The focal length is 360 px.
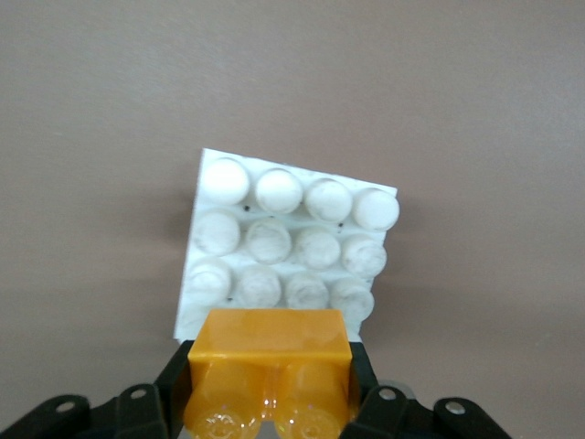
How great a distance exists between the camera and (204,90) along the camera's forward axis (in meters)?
0.205

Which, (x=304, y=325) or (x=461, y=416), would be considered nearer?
(x=461, y=416)

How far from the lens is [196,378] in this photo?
0.132m

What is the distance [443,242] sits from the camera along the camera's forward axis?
253 millimetres

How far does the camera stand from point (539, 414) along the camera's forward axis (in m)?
0.308

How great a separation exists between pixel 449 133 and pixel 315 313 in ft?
0.509

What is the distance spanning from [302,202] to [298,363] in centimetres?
9.4

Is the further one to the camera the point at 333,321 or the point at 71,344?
the point at 71,344

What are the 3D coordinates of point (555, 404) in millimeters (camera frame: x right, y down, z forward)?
(227, 158, 308)

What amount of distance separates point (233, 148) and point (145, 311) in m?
0.120

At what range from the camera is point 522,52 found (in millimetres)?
228

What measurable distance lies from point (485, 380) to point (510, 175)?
169 mm

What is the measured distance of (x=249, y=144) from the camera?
0.216 m

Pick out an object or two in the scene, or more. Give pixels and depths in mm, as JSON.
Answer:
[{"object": "yellow block", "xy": [270, 360], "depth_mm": 131}]

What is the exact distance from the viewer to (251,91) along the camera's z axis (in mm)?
209

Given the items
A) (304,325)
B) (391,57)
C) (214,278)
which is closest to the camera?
(304,325)

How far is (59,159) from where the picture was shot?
0.663 ft

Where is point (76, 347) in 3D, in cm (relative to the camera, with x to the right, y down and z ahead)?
(-14.3, 8.1, 22.9)
